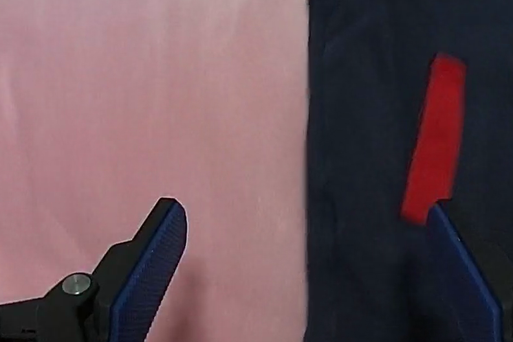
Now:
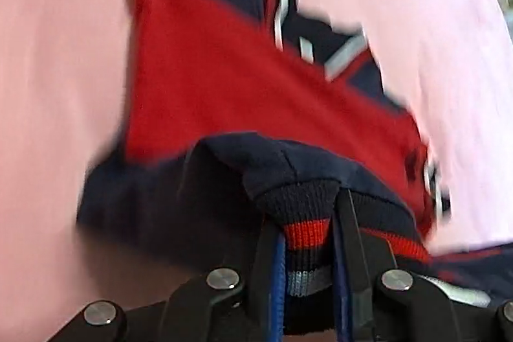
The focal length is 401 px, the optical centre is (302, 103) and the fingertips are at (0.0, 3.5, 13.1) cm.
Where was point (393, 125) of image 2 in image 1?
out of view
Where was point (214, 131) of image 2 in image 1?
out of view
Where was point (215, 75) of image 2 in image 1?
out of view
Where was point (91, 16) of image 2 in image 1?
out of view
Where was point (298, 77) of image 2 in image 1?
out of view
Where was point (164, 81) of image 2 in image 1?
out of view
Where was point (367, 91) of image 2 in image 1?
out of view
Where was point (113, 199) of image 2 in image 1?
[333, 9]
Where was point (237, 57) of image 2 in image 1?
out of view
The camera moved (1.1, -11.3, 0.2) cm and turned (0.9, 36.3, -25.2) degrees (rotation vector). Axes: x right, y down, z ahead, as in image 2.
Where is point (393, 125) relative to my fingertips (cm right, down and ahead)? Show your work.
Same point in image 1: out of view, so can't triangulate
Depth by eye ≈ 35.9 cm
Right of the camera ≈ 8.3 cm
Down from the camera ≈ 2.0 cm
From the fingertips = (right, down, depth) − fingertips = (8.3, 2.0, 35.9) − (0.0, 3.5, 13.1) = (8.3, -1.5, 22.8) cm
Between the fingers? no
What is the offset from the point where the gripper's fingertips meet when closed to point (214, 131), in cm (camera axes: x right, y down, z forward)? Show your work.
Same point in image 1: out of view, so can't triangulate
Depth by eye ≈ 23.2 cm
Right of the camera = (x − centre x) × depth ÷ focal length = (214 − 302) × 23.2 ÷ 401 = -5.1 cm
Down from the camera = (y − centre y) × depth ÷ focal length = (131 − 103) × 23.2 ÷ 401 = 1.6 cm
From the fingertips = (right, down, depth) − fingertips = (-5.1, 1.6, 23.2) − (0.0, 3.5, 13.1) = (-5.1, -1.9, 10.1) cm
Between the fingers? no
